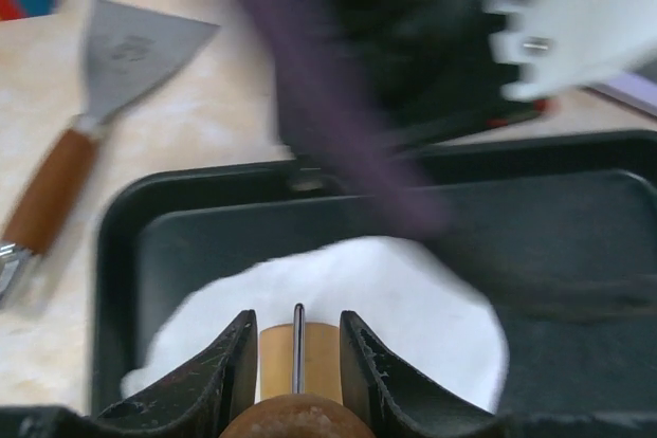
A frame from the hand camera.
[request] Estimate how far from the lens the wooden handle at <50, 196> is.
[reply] 10.1 in
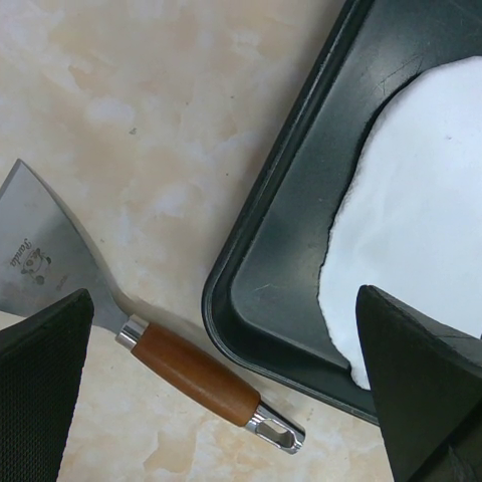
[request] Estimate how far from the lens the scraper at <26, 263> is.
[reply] 9.8 in
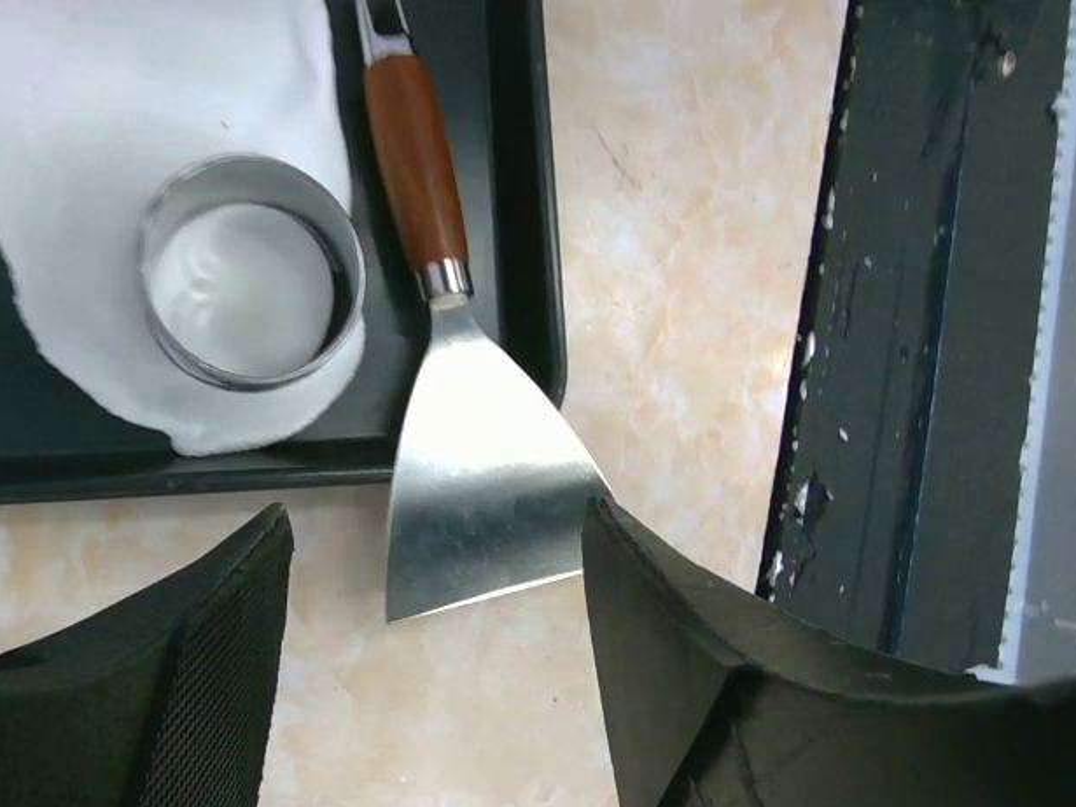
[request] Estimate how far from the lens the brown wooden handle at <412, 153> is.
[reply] 10.2 in
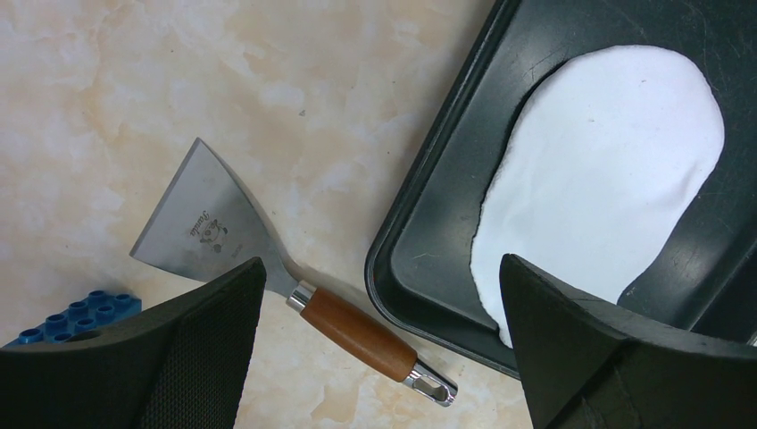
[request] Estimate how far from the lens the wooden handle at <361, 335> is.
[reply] 9.2 in
